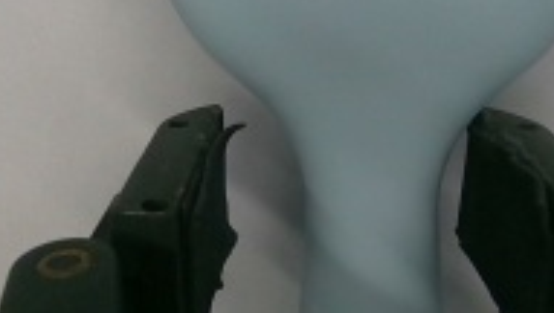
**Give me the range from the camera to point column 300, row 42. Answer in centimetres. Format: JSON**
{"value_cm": 8.5}

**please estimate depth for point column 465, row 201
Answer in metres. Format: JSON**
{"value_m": 0.096}

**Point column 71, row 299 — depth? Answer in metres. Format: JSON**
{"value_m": 0.064}

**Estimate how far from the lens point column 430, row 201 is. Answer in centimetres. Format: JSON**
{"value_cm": 8.9}

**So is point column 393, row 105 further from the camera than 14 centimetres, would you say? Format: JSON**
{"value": false}

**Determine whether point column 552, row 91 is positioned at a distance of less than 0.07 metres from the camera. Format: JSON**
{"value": false}

